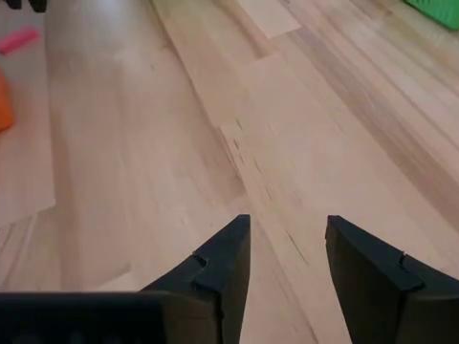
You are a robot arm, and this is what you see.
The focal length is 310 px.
Prompt: Along the line the hand is pointing, how far ahead of the fingertips does the pink eraser at column 28, row 33 lie? Answer in centimeters. Roughly is fine.
Response: ~32 cm

Prompt: In this wrist-cam shot, should you move up or down to point straight at the pink eraser at column 28, row 33?
Response: up

Prompt: Say whether the arm needs to shift left or right to align with the pink eraser at column 28, row 33.
Response: left

